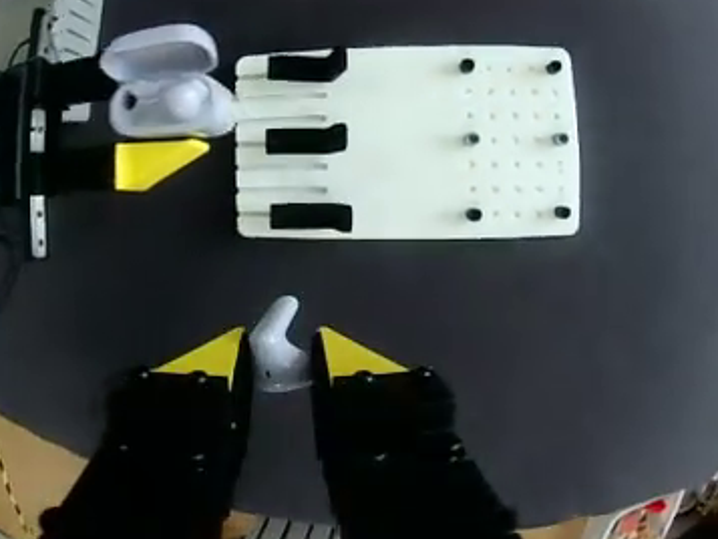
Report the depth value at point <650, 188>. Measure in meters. The camera is 0.328 meters from point <650, 188>.
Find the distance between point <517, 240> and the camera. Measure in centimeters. I'd estimate 34.6 centimeters.
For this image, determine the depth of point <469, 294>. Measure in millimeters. Depth: 359 millimeters.
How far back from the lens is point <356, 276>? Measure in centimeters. It's 36.3 centimeters away.
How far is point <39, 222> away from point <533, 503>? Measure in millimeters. About 519 millimeters apart.
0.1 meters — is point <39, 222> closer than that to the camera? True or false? False.
